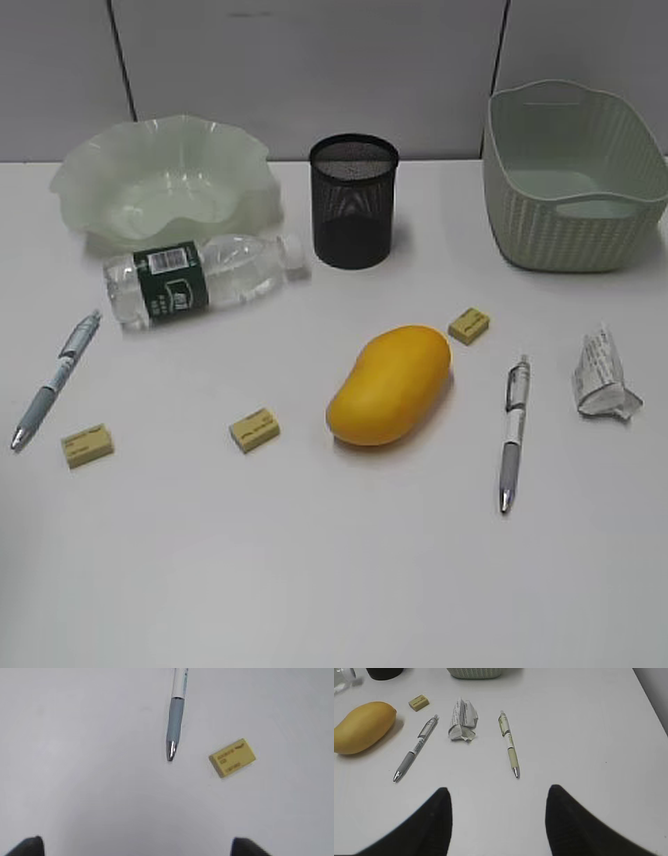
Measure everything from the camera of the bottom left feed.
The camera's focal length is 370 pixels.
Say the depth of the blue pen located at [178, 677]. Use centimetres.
32 centimetres or so.
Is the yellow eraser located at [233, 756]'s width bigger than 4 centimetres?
Nope
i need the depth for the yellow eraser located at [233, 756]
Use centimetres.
Close to 30 centimetres.
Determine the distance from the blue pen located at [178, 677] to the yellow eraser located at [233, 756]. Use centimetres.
About 8 centimetres, straight-line.
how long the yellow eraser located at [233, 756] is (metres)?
It comes to about 0.03 metres.
